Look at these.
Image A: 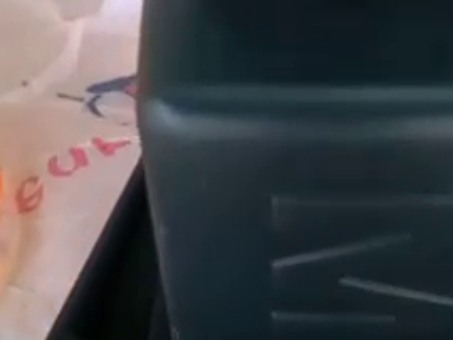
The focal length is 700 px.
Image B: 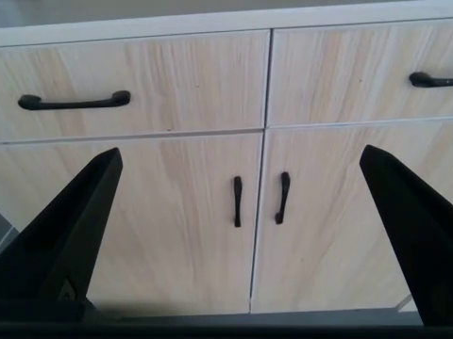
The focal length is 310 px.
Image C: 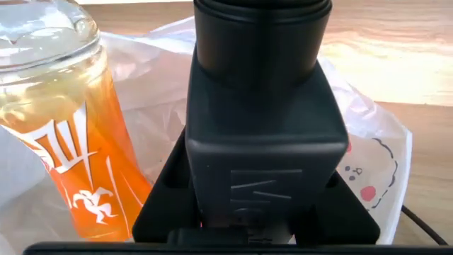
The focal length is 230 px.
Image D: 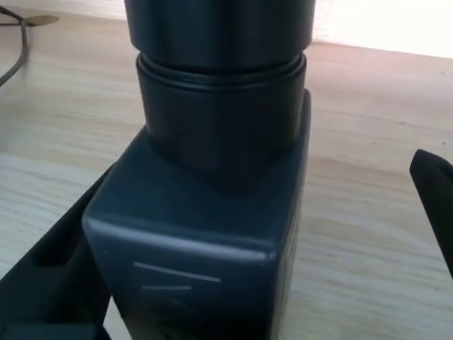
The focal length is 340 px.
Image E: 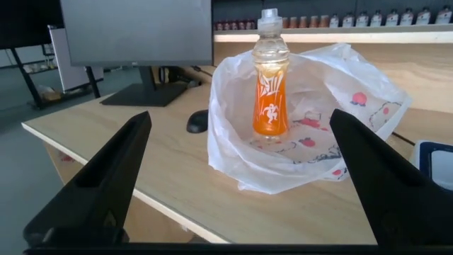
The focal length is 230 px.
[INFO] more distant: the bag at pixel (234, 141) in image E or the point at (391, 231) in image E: the bag at pixel (234, 141) in image E
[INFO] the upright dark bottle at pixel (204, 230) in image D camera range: 2.2 inches
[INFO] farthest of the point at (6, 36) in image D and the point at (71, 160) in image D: the point at (6, 36) in image D
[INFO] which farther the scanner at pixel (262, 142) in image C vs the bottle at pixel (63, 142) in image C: the bottle
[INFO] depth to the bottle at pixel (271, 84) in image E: 16.2 inches
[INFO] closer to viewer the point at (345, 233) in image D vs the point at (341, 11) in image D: the point at (345, 233) in image D
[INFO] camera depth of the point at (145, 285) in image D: 2.5 inches
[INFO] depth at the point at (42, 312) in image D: 2.7 inches
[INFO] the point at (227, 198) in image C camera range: 2.7 inches
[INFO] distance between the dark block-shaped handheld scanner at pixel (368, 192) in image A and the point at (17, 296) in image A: 5.3 inches
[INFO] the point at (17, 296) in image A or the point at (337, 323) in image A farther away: the point at (17, 296) in image A
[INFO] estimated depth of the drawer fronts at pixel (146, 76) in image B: 13.4 inches
